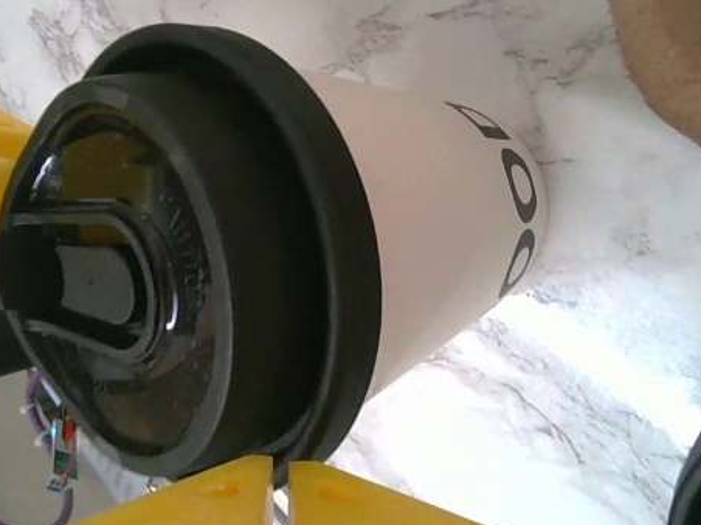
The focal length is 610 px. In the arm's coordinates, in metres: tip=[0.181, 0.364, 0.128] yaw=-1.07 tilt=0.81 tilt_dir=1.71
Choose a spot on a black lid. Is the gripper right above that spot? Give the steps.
Black lid: at (172, 279)
Going straight down, the gripper lands at: (566, 329)
Gap right in the image: about -0.015 m
Gap up in the image: about 0.032 m
Image right, in the arm's axes = (cos(yaw), sin(yaw)) = (cos(-1.07), sin(-1.07)) = (0.480, -0.877)
Image up, in the arm's axes = (-sin(yaw), cos(yaw)) = (0.877, 0.480)
Move = gap right * image right + gap up * image up = -0.015 * (0.480, -0.877) + 0.032 * (0.877, 0.480) = (0.021, 0.029) m
Goal = tip + move = (0.181, 0.364) + (0.021, 0.029) = (0.202, 0.393) m
Distance to move = sqrt(0.021^2 + 0.029^2) = 0.036 m
Lined up (within 0.02 m)? 0.036 >= 0.02, so no
